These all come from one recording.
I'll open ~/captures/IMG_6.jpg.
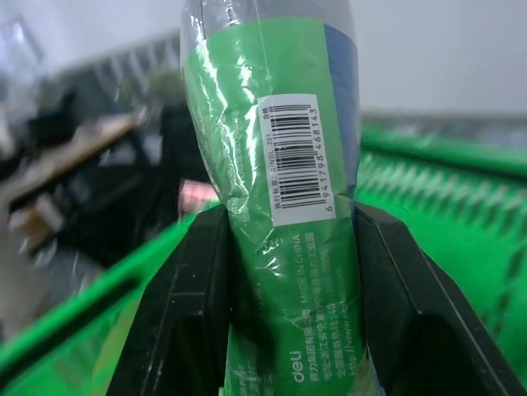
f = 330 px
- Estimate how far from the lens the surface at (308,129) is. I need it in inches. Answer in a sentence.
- Its depth is about 3.0 inches.
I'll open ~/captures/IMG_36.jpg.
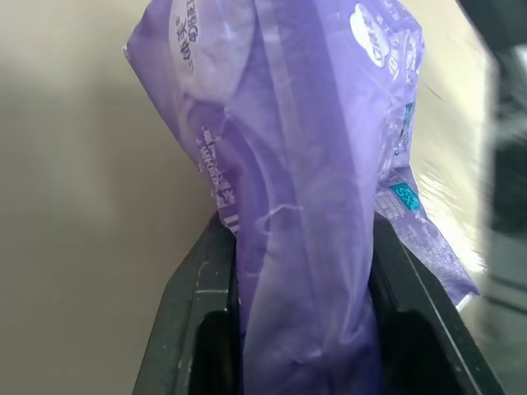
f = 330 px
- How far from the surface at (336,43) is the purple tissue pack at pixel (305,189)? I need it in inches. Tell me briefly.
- Roughly 1.1 inches.
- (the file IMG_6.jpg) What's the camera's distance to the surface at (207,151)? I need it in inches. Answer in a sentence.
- The surface at (207,151) sits about 3.4 inches away.
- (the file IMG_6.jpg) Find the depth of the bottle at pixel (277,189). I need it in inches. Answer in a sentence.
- It's 2.9 inches away.
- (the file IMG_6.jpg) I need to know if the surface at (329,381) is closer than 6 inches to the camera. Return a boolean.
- True
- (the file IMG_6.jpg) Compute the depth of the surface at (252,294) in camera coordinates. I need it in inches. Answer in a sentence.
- The surface at (252,294) sits about 3.0 inches away.
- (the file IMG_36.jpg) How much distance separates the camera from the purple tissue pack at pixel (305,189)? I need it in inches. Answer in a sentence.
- The purple tissue pack at pixel (305,189) sits about 2.2 inches away.
